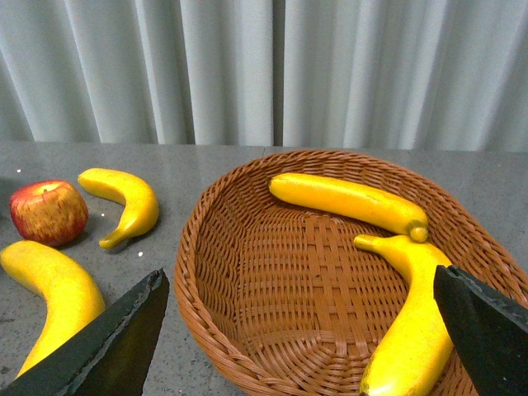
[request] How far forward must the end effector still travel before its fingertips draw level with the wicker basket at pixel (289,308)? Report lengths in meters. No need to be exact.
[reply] Around 0.12 m to go.
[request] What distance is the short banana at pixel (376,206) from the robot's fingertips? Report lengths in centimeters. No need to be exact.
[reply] Around 27 cm, I'd say.
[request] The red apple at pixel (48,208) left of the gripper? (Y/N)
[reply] Y
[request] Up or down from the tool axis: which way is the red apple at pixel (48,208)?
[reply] Move the gripper down.
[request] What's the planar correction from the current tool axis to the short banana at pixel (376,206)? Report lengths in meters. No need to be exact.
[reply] Go 0.11 m right and 0.11 m down.
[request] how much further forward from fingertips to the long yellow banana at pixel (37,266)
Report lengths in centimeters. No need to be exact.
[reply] Approximately 14 cm.
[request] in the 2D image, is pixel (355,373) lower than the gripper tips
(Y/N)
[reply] Y.
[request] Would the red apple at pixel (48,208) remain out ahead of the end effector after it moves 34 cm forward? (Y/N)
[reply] N
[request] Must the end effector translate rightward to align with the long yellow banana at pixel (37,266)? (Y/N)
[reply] N
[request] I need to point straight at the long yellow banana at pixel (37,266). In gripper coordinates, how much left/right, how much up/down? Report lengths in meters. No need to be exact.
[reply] You'd move 0.21 m left and 0.12 m down.
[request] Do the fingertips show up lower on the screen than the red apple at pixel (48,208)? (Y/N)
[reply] Y.
